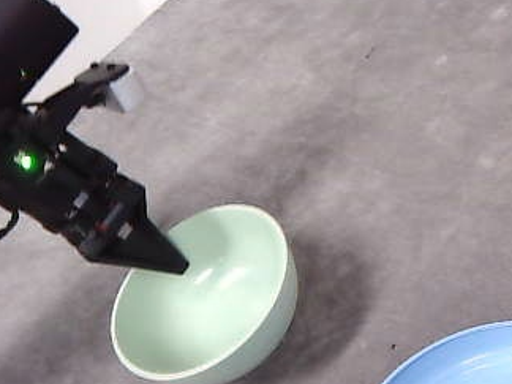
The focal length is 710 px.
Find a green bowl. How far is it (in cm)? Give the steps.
Pixel: (199, 327)
Edges: (138, 373), (281, 230)
Span in pixels = √((281 - 138)² + (373 - 230)²) = 202 px
True span ≈ 13.5 cm
Depth = focal length × true span / span in pixels = 710 × 13.5 / 202 = 47.5 cm
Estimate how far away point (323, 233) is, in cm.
55.8
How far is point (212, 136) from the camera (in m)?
0.69
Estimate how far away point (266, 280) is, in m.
0.52
